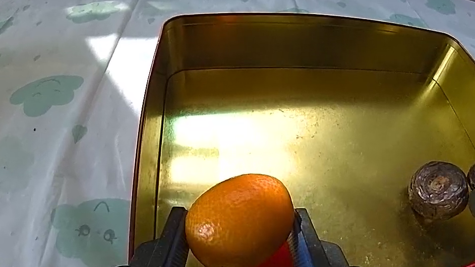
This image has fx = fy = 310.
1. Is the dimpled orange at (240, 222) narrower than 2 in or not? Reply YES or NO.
YES.
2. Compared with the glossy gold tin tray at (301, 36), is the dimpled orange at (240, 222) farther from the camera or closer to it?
Closer.
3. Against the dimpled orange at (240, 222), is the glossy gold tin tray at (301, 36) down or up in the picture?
Up.
